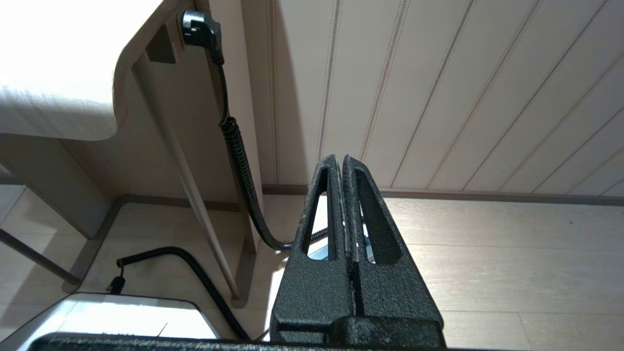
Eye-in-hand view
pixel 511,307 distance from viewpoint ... 1015 mm
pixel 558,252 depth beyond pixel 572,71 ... 382 mm
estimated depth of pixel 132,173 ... 1032 mm
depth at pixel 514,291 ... 1042 mm
